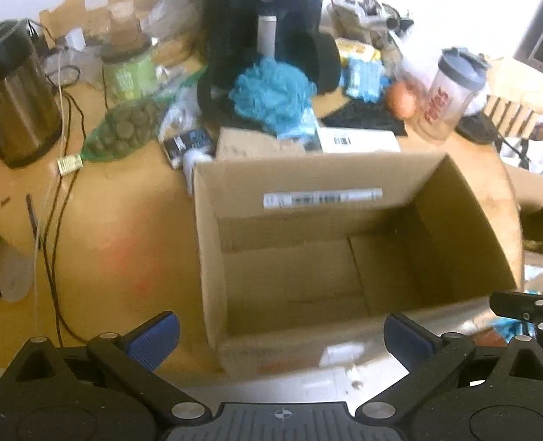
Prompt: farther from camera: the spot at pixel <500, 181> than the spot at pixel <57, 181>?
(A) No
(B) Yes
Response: B

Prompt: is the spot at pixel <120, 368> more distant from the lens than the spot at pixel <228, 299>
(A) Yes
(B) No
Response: B

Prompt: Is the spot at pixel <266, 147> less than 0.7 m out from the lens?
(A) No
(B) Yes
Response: B

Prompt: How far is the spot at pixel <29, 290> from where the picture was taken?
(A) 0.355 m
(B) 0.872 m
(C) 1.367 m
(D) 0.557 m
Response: A

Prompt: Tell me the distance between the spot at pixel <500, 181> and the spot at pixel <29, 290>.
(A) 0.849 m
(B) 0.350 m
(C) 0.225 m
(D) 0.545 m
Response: A

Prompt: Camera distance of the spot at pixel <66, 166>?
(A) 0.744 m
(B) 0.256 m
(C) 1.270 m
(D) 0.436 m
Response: D

